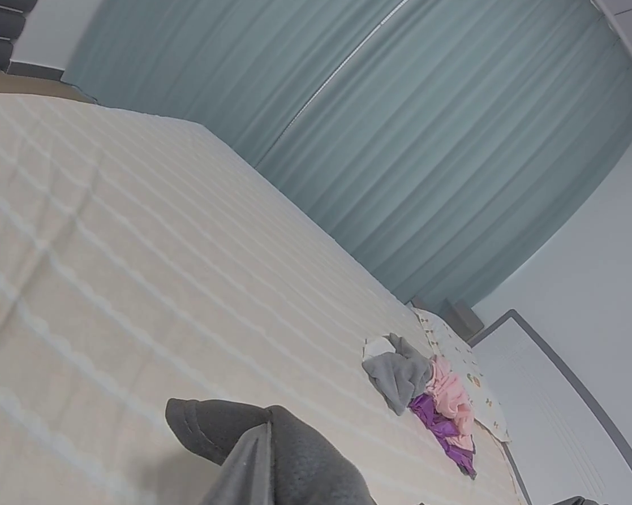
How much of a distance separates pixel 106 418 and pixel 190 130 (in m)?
1.188

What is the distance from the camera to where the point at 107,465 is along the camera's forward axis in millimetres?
162

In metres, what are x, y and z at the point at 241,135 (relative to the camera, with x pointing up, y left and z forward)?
(0.697, 0.426, 1.645)

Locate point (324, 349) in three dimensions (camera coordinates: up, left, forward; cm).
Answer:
(-19.6, -1.9, 57.5)

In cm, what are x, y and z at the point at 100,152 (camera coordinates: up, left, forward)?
(21.7, 43.1, 49.5)

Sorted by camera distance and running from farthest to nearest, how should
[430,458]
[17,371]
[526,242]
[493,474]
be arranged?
[526,242], [493,474], [430,458], [17,371]

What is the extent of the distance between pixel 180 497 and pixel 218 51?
196.4 cm

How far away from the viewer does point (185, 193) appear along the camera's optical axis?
632 millimetres

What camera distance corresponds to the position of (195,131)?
1160mm

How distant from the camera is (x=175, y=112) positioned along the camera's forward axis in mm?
1603

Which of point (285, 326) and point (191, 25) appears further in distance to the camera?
point (191, 25)

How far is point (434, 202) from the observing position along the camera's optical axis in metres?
1.726

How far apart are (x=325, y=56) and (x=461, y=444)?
1826 millimetres

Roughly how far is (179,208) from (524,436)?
1.552 meters

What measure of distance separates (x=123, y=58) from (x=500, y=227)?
2.656 metres

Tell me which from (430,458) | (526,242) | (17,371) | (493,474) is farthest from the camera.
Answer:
(526,242)

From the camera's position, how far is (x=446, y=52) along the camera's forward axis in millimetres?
1445

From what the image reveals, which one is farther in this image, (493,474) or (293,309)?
(493,474)

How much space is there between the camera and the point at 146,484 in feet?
0.571

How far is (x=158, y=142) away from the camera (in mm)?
767

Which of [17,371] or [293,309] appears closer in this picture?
[17,371]

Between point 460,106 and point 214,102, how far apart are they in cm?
141.3

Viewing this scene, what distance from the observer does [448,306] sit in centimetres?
194.8
